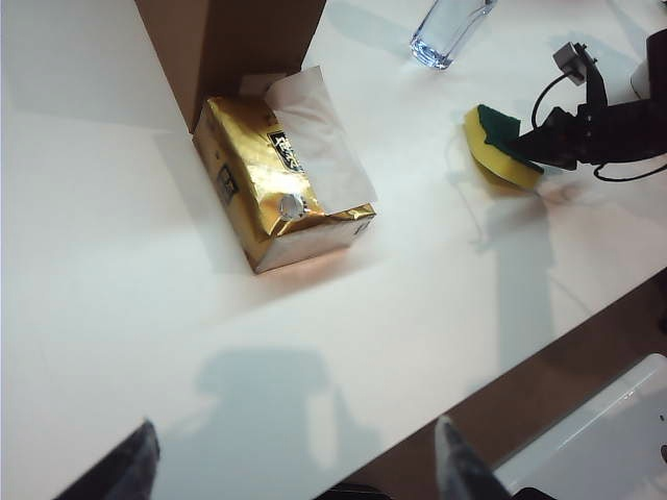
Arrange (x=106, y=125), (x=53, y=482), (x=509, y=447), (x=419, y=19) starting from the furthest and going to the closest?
1. (x=419, y=19)
2. (x=509, y=447)
3. (x=106, y=125)
4. (x=53, y=482)

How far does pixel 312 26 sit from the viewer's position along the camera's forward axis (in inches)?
14.45

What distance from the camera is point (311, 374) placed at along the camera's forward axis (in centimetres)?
36.2

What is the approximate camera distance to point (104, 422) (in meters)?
0.296

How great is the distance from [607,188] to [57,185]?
2.125 feet

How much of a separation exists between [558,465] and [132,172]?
442mm

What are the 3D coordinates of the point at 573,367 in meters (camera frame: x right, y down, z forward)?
(0.244, 0.122, 0.501)

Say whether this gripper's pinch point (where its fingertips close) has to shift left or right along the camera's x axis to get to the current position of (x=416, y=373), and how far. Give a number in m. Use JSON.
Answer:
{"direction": "right", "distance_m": 0.072}

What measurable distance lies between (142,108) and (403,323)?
0.295 metres

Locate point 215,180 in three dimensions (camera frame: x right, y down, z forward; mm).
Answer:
(-105, -58, 391)

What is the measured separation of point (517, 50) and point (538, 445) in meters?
0.576

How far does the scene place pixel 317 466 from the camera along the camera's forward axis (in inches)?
13.14

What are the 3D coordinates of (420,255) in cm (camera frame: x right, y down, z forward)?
(7.6, 0.4, 46.2)

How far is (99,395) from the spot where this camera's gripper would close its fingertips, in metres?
0.257

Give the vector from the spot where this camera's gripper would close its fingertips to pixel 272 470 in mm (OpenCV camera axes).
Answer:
(-38, 110, 226)

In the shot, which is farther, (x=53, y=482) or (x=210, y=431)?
(x=210, y=431)

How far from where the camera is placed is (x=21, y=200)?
337 mm

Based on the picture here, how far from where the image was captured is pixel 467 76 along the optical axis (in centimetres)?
64.1

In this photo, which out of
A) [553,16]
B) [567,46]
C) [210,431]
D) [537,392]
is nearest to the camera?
[210,431]

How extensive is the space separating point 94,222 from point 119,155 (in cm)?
6.5

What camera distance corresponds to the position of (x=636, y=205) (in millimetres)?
662

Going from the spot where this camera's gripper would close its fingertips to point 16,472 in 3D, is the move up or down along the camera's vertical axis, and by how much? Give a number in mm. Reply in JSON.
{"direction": "down", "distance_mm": 88}

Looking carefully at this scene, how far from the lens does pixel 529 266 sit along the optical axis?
51.7 cm

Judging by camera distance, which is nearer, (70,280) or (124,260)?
(70,280)

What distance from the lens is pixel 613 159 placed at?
19.62 inches

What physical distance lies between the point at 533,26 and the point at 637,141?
0.413 m

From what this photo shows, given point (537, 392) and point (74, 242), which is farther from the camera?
point (537, 392)
